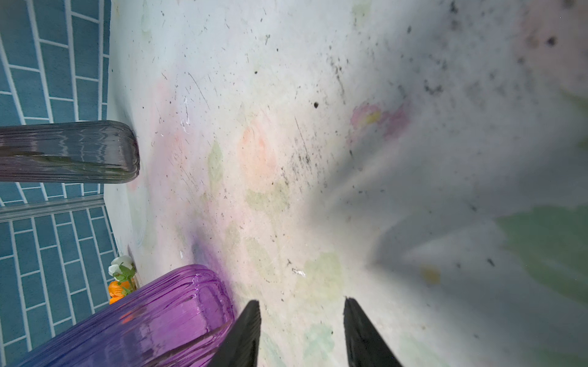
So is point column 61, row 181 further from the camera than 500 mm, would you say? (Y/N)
N
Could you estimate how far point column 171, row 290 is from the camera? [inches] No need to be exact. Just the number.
8
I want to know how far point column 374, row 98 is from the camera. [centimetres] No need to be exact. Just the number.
10
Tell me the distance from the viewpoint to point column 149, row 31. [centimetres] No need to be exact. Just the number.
26
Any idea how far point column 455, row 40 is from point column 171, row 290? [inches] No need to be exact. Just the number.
11
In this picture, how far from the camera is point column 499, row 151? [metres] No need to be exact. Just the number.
0.07
